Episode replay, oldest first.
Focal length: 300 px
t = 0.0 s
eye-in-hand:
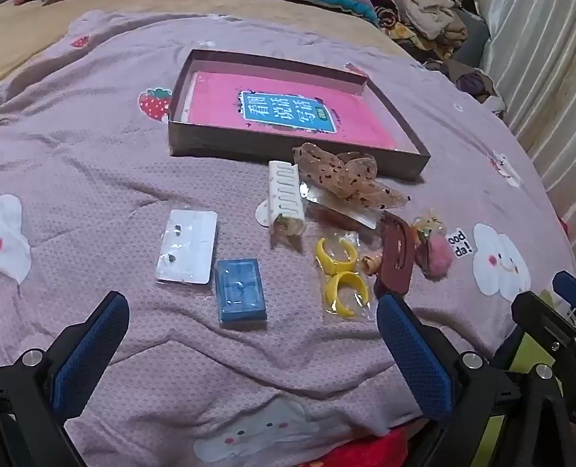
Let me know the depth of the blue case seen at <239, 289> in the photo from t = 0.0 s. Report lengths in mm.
196 millimetres
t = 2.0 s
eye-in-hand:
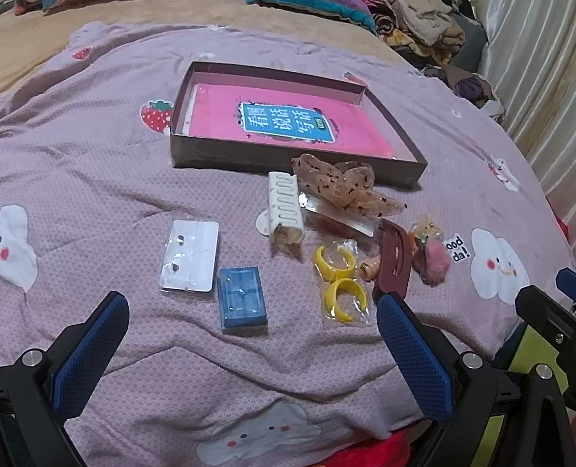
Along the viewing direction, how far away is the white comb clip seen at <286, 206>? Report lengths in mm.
252 millimetres
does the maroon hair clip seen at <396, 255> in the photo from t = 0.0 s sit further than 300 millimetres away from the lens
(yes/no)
No
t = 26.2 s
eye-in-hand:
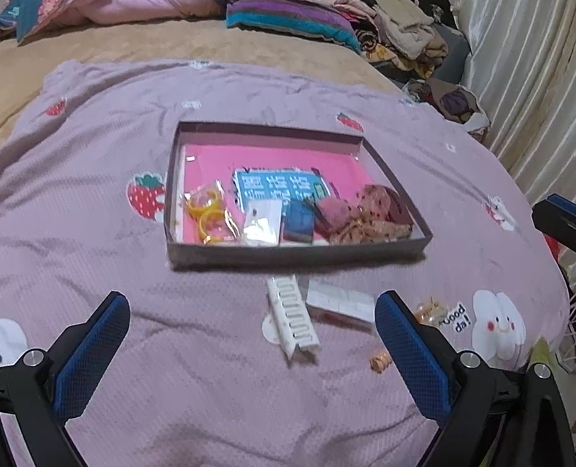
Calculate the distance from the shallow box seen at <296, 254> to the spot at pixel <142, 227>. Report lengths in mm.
163 millimetres
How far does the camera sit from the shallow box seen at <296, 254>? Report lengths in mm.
292 millimetres
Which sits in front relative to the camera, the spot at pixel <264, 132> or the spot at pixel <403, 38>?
The spot at pixel <264, 132>
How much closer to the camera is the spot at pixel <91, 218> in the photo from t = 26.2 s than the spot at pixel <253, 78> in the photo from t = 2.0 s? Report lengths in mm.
163 millimetres
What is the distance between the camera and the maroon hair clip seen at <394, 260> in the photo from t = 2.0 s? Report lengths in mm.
265 millimetres
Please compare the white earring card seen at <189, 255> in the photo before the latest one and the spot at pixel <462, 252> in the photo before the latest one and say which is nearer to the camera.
The white earring card seen at <189, 255> in the photo before the latest one
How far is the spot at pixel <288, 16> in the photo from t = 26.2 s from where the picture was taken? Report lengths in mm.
1012 millimetres
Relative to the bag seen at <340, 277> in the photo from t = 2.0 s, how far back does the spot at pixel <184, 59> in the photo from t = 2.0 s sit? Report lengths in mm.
204 millimetres
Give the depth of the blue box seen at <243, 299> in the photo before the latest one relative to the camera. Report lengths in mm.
202 millimetres
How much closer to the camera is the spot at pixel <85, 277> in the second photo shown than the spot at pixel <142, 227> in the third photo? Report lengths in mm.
97 millimetres
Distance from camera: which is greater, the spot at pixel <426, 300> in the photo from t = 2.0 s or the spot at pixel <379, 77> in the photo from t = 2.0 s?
The spot at pixel <379, 77> in the photo from t = 2.0 s
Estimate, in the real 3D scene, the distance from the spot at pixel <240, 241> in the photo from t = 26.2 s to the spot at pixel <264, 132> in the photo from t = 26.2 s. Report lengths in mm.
203 millimetres
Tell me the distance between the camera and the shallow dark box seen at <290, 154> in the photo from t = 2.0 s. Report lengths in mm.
297 millimetres
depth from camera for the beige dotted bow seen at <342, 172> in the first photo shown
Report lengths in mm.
265 millimetres
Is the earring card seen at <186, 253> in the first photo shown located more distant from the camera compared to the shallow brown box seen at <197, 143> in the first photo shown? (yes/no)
No
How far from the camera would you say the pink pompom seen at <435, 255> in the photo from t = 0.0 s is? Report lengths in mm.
268 millimetres
